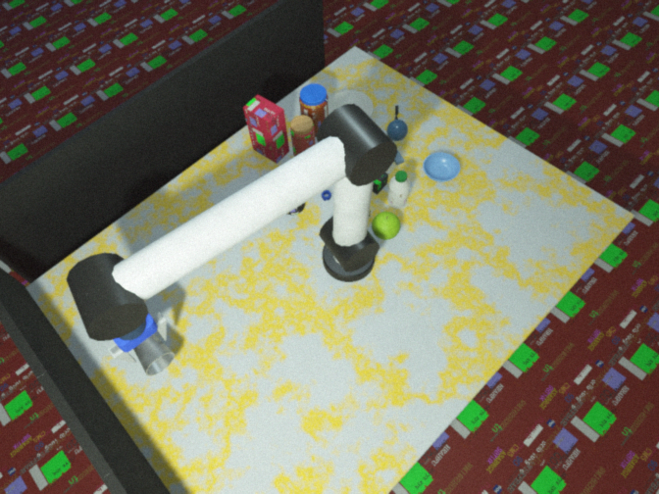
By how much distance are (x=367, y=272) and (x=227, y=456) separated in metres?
0.54

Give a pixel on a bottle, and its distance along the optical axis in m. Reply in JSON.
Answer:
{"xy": [398, 190], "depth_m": 1.292}

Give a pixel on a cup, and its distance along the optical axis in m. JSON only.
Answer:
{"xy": [152, 353], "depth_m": 1.022}

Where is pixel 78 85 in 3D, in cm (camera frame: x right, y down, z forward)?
(-132.9, -85.7, 252.3)

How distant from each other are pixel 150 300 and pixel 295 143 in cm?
58.2

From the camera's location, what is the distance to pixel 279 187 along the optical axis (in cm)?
84.2

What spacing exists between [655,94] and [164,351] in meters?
2.44

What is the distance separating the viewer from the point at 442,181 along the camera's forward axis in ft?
4.50

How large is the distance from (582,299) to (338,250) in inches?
45.91

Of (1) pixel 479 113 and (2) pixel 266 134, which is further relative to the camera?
(1) pixel 479 113

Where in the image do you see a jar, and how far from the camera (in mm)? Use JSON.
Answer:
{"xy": [314, 104], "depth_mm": 1375}

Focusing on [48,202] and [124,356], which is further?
[48,202]

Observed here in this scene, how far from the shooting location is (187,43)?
2656mm

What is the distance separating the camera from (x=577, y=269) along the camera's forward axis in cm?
126.3

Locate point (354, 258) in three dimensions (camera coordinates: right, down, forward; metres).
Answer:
(0.057, 0.026, 1.157)

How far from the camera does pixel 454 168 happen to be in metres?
1.41

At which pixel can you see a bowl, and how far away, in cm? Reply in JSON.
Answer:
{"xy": [441, 167], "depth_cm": 142.2}

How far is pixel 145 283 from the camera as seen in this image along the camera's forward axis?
0.80 meters

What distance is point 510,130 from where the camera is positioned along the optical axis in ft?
7.49

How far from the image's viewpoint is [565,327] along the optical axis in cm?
182.8

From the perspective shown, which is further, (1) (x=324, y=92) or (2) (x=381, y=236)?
(1) (x=324, y=92)
